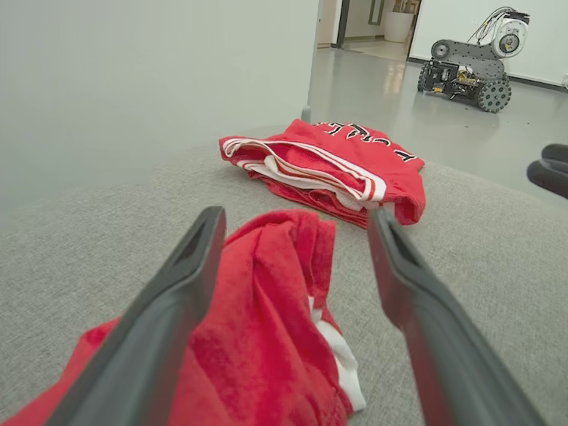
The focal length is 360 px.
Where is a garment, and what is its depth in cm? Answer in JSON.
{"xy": [329, 165], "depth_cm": 34.2}
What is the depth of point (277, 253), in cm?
14.5
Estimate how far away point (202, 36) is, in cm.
73.0
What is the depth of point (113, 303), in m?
0.21
